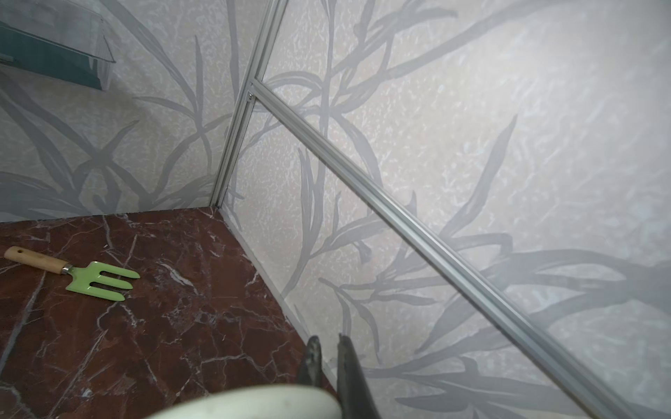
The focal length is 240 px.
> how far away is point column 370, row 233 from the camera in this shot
492 mm, roughly.
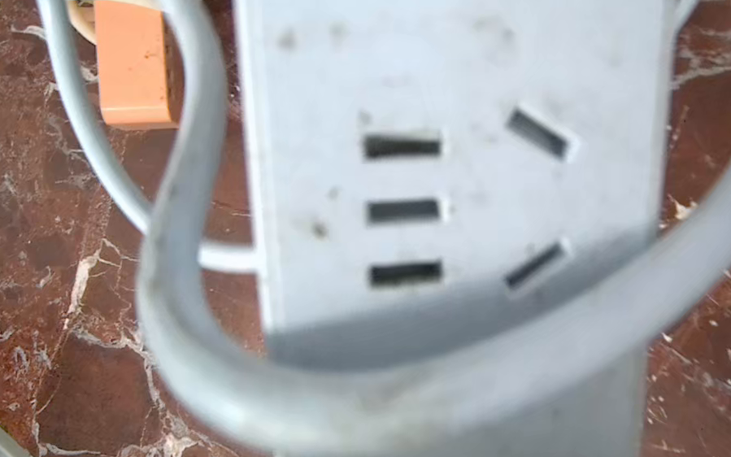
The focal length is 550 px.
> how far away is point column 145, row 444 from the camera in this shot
370 mm, roughly.
